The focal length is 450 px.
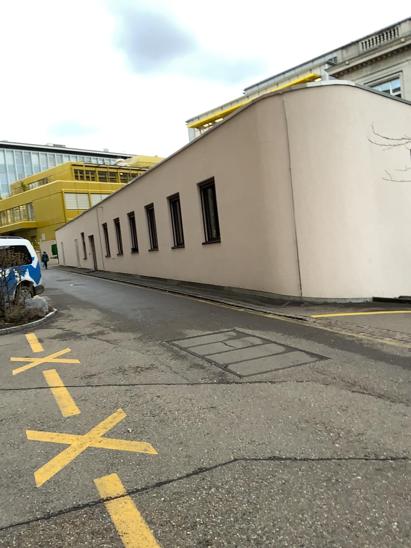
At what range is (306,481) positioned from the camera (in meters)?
2.64

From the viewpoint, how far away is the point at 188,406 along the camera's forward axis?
155 inches

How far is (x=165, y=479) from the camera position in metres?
2.75

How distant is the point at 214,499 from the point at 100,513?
2.05ft

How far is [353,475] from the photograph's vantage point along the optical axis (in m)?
2.69

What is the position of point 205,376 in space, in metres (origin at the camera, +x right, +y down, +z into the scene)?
(0.01, 1.13, 4.74)

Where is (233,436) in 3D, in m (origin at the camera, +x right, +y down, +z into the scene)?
(0.21, 1.22, 3.30)

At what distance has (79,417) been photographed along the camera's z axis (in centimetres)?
380

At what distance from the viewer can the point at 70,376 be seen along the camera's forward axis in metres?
4.95

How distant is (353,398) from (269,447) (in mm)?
1148

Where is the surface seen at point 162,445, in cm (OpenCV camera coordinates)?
(-30, 126, 322)

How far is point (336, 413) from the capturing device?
3.59m

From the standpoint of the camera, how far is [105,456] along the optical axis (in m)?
3.03

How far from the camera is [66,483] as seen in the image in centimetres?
276
